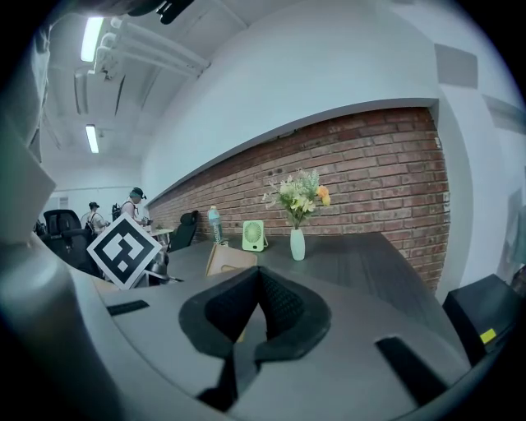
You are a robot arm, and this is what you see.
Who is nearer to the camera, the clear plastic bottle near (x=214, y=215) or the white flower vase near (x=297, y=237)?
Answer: The white flower vase.
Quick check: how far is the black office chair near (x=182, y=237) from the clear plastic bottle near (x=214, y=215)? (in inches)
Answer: 29.8 in.
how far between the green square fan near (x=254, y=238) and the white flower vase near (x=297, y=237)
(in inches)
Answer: 10.3 in.
